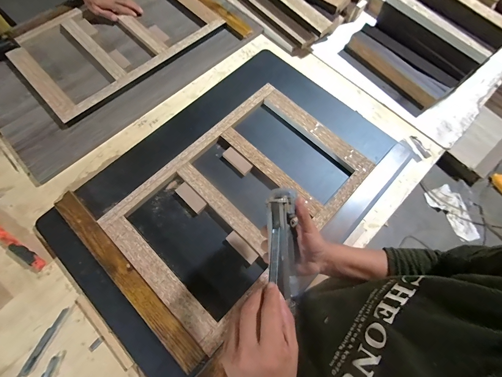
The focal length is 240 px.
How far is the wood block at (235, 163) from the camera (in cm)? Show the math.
Endpoints: (225, 150), (249, 172)
True size ≈ 8.2 cm
Size in pixels = √((249 − 225)² + (172 − 150)²) = 33 px
Distance = focal length × true size / size in pixels = 240 × 8.2 / 33 = 59.6 cm
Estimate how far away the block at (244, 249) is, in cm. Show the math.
Endpoints: (229, 234), (255, 260)
True size ≈ 8.2 cm
Size in pixels = √((255 − 229)² + (260 − 234)²) = 37 px
Distance = focal length × true size / size in pixels = 240 × 8.2 / 37 = 53.2 cm
